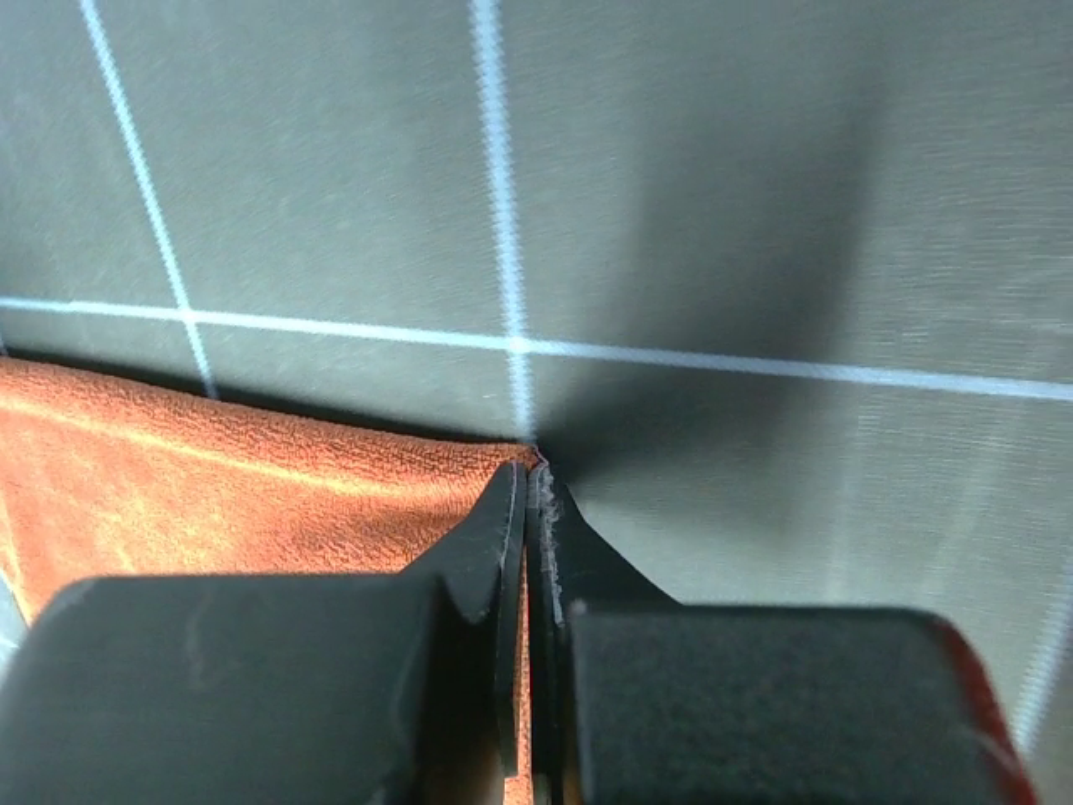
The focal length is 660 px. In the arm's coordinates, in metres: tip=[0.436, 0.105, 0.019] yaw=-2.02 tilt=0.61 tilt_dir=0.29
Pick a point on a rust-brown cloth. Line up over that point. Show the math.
Rust-brown cloth: pixel (128, 477)
Spot straight below the gripper: (532, 474)
Offset right in the image ≈ -0.151 m
Offset up in the image ≈ -0.039 m
Image right, in the arm's axes = (cos(yaw), sin(yaw)) = (cos(-2.02), sin(-2.02)) = (-0.434, -0.901)
Image up, in the arm's axes = (-sin(yaw), cos(yaw)) = (0.901, -0.434)
Move = offset right × image right + offset up × image up = -0.151 × (-0.434, -0.901) + (-0.039) × (0.901, -0.434) = (0.030, 0.153) m
New position = tip + move = (0.436, 0.105) + (0.030, 0.153) = (0.466, 0.258) m
Distance to move = √(0.030² + 0.153²) = 0.156 m
Already lined up (within 0.02 m)? 0.156 ≥ 0.02, so no
